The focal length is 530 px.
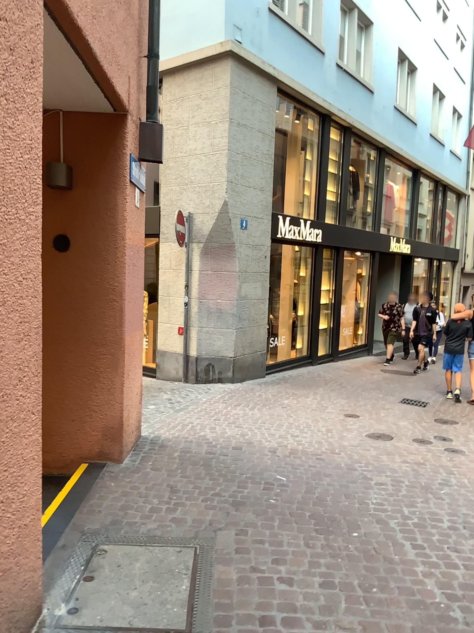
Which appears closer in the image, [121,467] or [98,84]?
[98,84]

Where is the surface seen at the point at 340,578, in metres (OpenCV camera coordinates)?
(0.53, 1.35, 2.65)

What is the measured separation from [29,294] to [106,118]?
2525 mm

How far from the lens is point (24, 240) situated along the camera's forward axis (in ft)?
6.21

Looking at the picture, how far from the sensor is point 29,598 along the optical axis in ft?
7.01

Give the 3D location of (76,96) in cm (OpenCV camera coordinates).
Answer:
(-108, -145, 357)

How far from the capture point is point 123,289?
14.2 ft

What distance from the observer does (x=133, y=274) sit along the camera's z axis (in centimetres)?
456

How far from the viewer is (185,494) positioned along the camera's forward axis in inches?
143

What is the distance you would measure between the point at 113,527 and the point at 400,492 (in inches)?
82.6

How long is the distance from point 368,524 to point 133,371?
2.40m

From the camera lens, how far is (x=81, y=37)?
2740 mm

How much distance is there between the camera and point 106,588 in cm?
247

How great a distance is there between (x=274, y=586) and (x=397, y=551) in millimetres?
836

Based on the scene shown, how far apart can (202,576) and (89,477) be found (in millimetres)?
1539

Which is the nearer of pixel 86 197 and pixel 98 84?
pixel 98 84

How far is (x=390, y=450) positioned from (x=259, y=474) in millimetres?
1498

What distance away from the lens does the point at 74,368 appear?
4145 millimetres

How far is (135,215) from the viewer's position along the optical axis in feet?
14.5

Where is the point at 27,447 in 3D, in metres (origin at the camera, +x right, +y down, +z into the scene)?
(-0.77, 0.51, 1.94)
